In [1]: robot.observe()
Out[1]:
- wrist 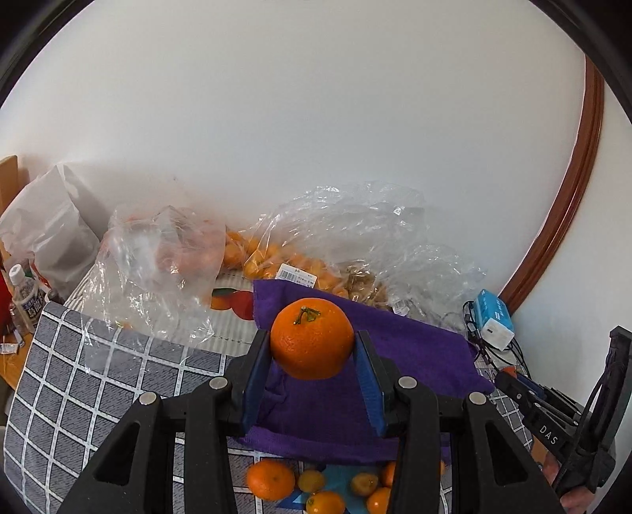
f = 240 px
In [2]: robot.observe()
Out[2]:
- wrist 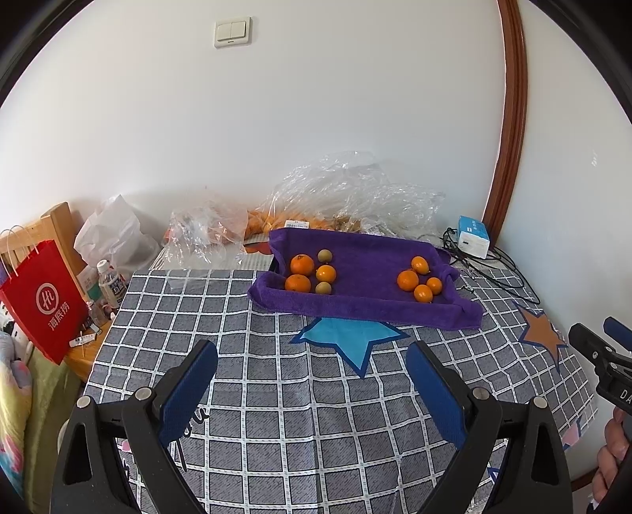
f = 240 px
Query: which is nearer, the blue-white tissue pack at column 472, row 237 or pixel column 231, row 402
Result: Pixel column 231, row 402.
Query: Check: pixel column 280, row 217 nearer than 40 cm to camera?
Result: No.
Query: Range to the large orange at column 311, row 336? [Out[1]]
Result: 10.0 cm.
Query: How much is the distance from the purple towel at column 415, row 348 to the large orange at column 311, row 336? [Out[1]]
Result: 30.6 cm.
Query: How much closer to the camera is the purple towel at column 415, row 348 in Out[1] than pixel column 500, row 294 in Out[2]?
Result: 7.3 cm.
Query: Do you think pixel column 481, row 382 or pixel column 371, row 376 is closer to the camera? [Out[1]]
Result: Pixel column 371, row 376.
